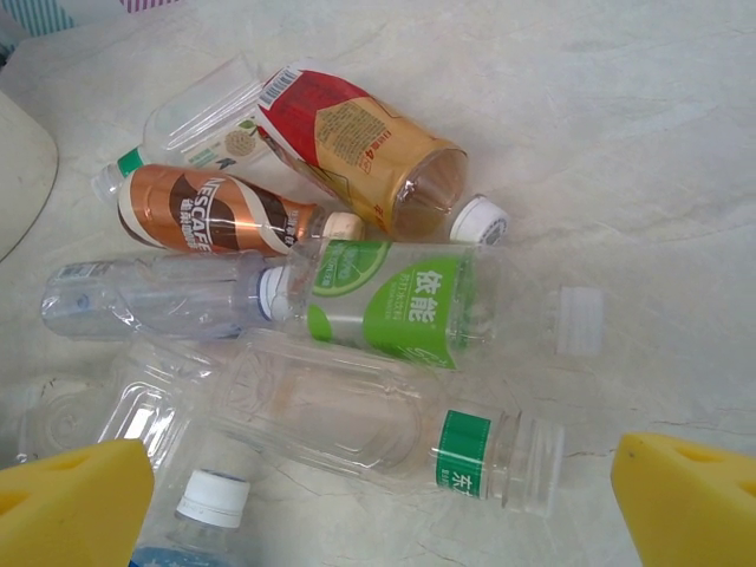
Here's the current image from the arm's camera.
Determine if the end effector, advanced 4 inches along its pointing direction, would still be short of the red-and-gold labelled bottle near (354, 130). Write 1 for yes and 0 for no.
1
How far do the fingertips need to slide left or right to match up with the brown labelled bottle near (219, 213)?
4 inches to the left.
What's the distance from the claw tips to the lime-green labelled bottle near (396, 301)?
5 inches.
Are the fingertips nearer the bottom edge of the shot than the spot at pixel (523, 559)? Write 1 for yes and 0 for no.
0.
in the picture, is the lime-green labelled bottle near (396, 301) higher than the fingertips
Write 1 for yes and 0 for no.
1.
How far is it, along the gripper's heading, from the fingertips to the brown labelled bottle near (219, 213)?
8 inches.
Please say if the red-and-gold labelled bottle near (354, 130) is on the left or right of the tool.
Left.
